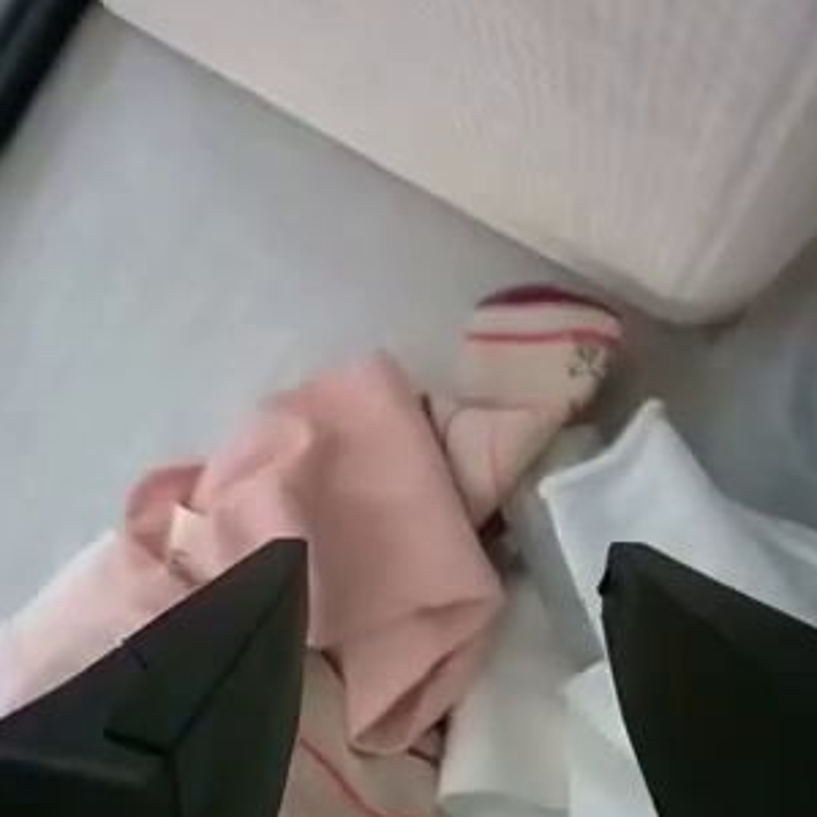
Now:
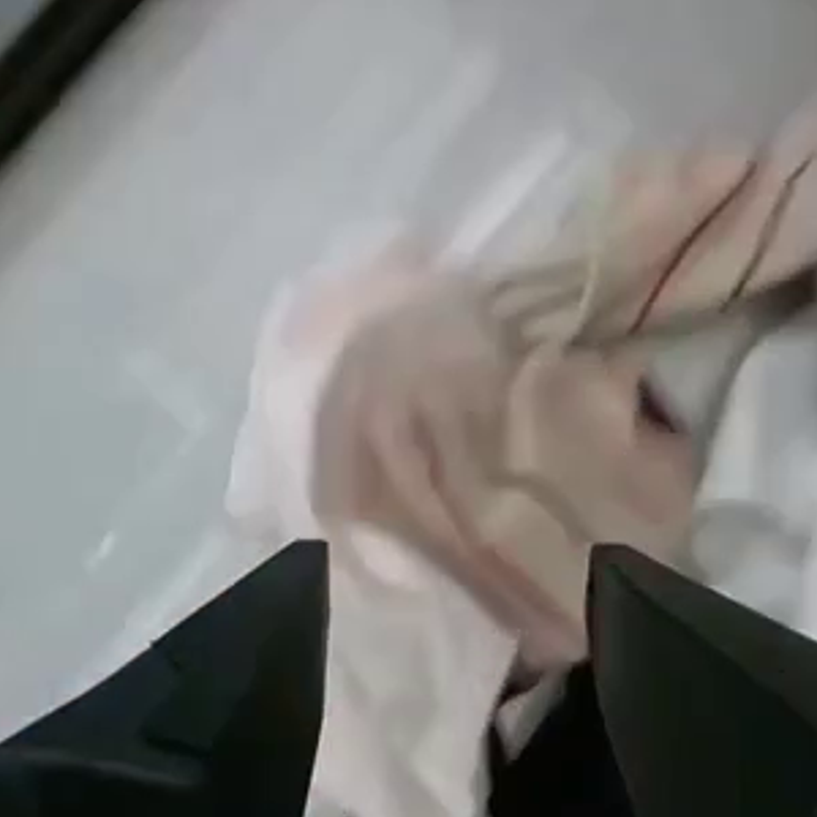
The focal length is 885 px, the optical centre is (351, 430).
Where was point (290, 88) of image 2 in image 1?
[14, 434]
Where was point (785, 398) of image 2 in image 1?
[508, 655]
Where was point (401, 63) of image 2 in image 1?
[106, 388]
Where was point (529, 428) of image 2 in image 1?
hidden
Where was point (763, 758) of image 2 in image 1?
on the gripper
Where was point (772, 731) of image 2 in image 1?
on the gripper
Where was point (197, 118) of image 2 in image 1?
out of view
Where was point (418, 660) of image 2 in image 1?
out of view
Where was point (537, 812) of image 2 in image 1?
out of view
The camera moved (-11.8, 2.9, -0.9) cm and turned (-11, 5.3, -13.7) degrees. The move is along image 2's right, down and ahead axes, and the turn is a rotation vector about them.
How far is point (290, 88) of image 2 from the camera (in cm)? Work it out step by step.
Match in image 1: (14, 434)
Lens distortion: small
With the camera's turn undone = (14, 434) rotated by (11, -5.3, 13.7) degrees = (-63, 164)
Shift in x = -63 − 290 = -353 px
Pixels from centre = -63 − 351 = -414 px
Depth = (focal length × move right − pixels from centre × move ahead) ÷ shift = (885 × (-11.8) − (-414) × (-0.9)) ÷ (-353) = (-10443 − 372.6) ÷ (-353) = -10815.6 ÷ (-353) = 30.6 cm
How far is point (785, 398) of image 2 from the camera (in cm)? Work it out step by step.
Match in image 1: (508, 655)
Lens distortion: small
With the camera's turn undone = (508, 655) rotated by (11, -5.3, 13.7) degrees = (386, 500)
Shift in x = 386 − 785 = -399 px
Pixels from centre = 386 − 351 = 35 px
Depth = (focal length × move right − pixels from centre × move ahead) ÷ shift = (885 × (-11.8) − 35 × (-0.9)) ÷ (-399) = (-10443 − (-31.5)) ÷ (-399) = -10411.5 ÷ (-399) = 26.1 cm
